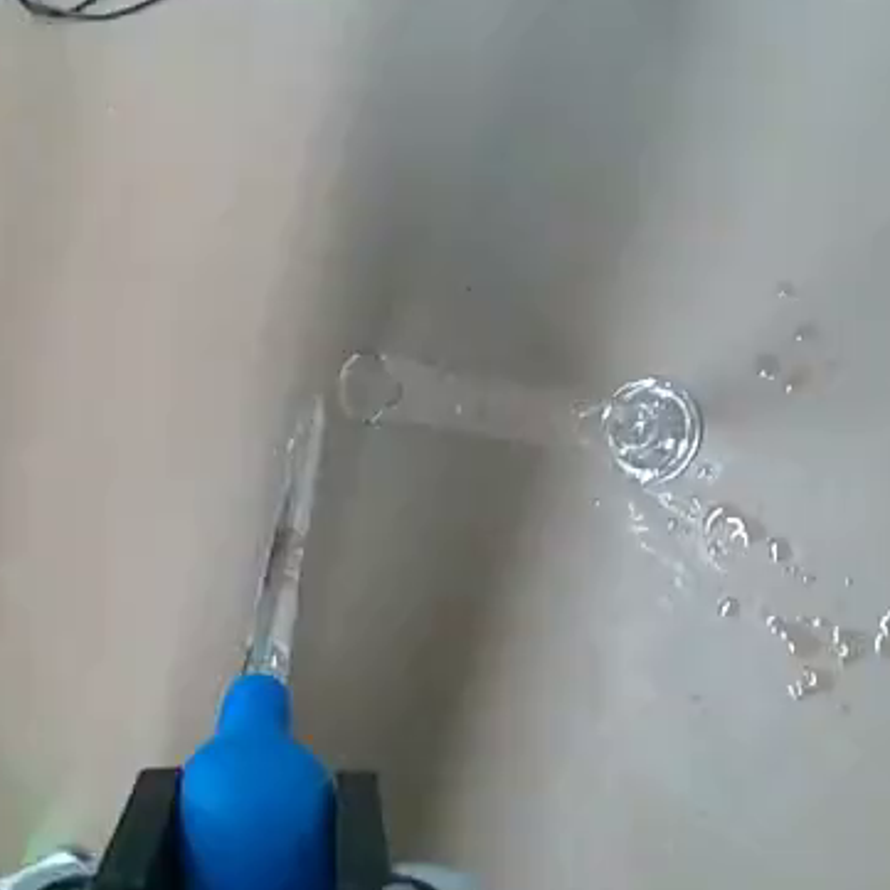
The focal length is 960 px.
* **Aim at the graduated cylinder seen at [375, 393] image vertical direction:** Up
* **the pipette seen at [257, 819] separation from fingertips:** 24 mm
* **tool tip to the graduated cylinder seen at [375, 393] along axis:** 233 mm
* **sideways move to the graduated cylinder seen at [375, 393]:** 31 mm right
